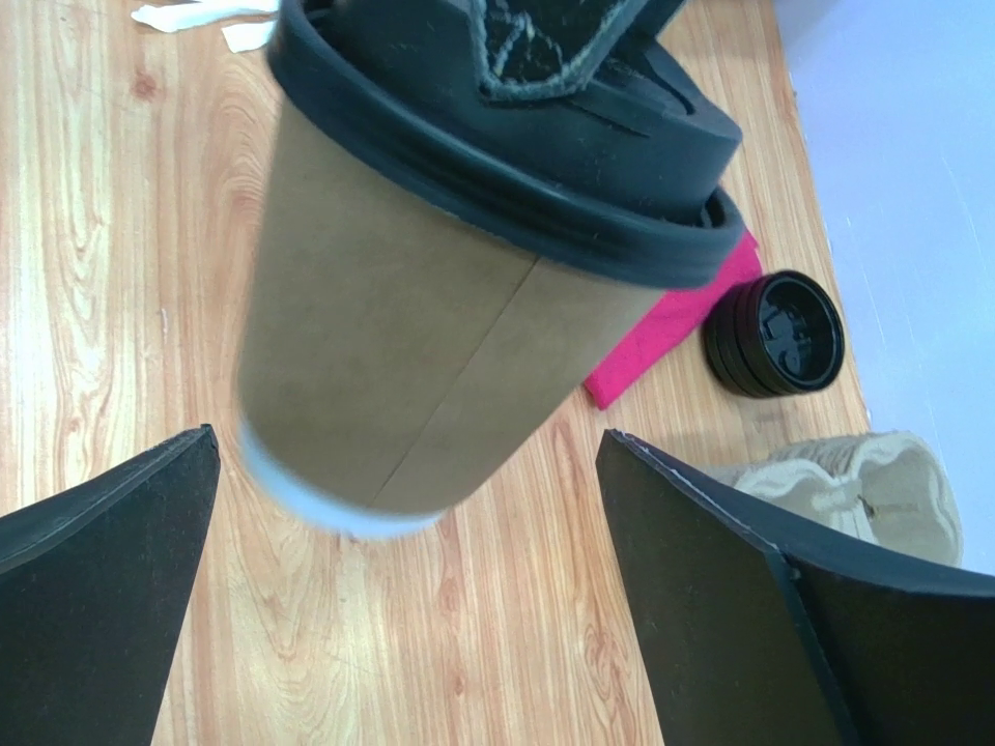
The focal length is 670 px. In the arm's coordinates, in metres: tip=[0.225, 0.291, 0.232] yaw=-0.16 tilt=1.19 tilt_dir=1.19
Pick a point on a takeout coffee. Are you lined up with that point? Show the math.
Takeout coffee: pixel (409, 359)
Spot straight below the gripper: (407, 447)
Error right in the image ≈ -0.018 m
Error up in the image ≈ 0.009 m
Image right, in the arm's axes = (cos(yaw), sin(yaw)) = (cos(-0.16), sin(-0.16)) = (0.987, -0.159)
Image up, in the arm's axes = (-sin(yaw), cos(yaw)) = (0.159, 0.987)
Move = error right · image right + error up · image up = -0.018 · (0.987, -0.159) + 0.009 · (0.159, 0.987) = (-0.016, 0.012) m
Goal = tip + move = (0.225, 0.291) + (-0.016, 0.012) = (0.209, 0.303) m
Distance to move = √((-0.016)² + 0.012²) = 0.02000 m
Lined up (within 0.02 m)? 0.02000 ≥ 0.02, so no
